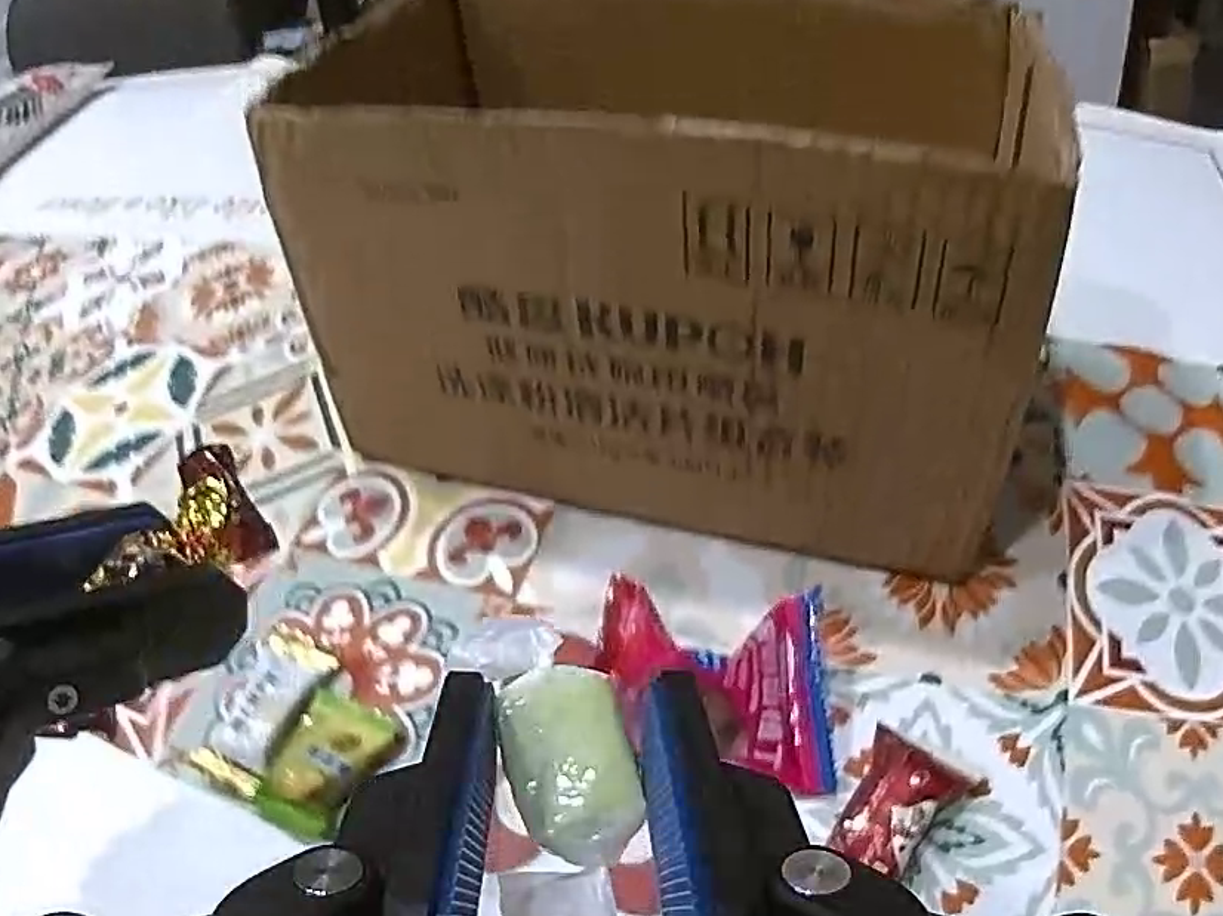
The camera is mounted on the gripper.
1. How far into the scene is the pale green candy, counting from the camera? Roughly is fine. Say it as you would aloud.
One hundred fifteen millimetres
2. What's the spatial distance between the pale green candy located at (566, 752) and the red snack located at (903, 786)? Roughly is fine. Say it as you would aloud.
One hundred forty-one millimetres
3. From this photo, how wide is the pale green candy? Roughly is fine. Say it as you would aloud.
Sixteen millimetres
